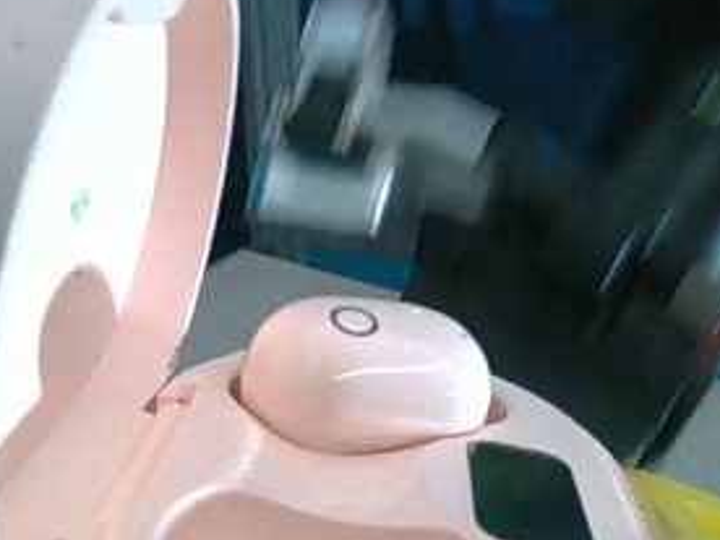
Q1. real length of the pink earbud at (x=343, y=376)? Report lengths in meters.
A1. 0.021

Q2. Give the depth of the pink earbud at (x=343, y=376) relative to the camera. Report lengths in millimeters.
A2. 80

